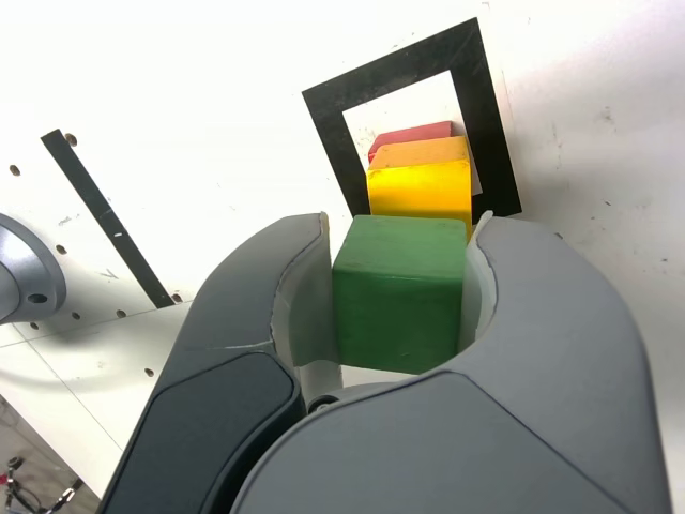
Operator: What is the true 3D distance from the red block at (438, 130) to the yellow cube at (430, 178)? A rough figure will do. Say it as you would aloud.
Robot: Seven centimetres
